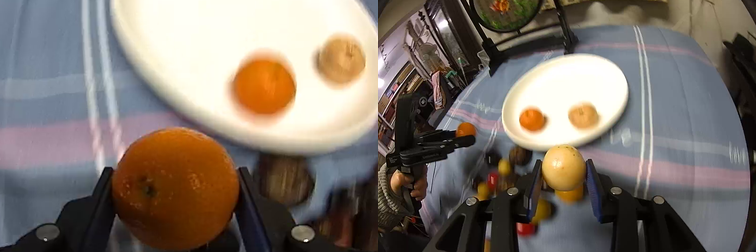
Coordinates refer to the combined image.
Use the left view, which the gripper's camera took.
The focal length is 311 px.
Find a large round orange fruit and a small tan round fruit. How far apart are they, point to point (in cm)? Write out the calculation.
Large round orange fruit: pixel (175, 189), depth ≈ 9.4 cm
Small tan round fruit: pixel (342, 61), depth ≈ 23.0 cm
Gap in the image plane ≈ 15.0 cm
Depth gap = 23.0 - 9.4 = 13.6 cm
Total distance = √(gap in the image plane² + depth gap²) = √(15.0² + 13.6²) = 20.2 cm
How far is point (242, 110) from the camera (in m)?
0.210
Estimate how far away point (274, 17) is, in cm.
28.1
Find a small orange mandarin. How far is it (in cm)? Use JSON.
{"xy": [265, 85], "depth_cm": 19.4}
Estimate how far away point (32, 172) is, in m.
0.175
